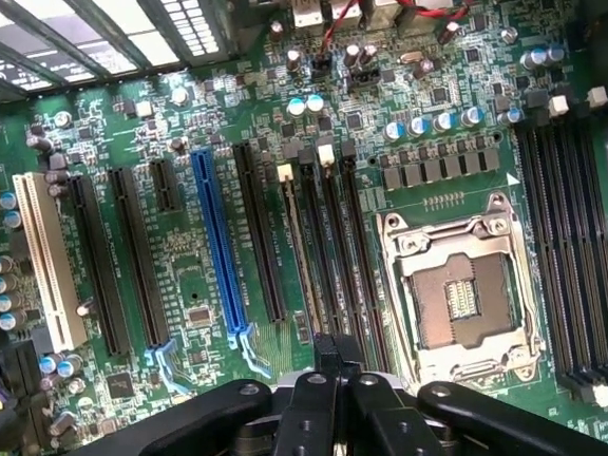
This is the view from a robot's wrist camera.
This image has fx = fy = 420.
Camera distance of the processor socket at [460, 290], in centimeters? Approximately 21.7 cm
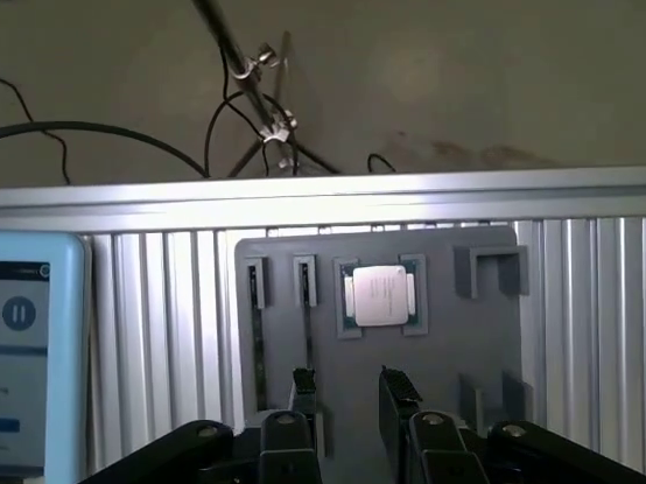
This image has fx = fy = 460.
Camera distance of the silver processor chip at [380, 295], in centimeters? Approximately 32.4 cm
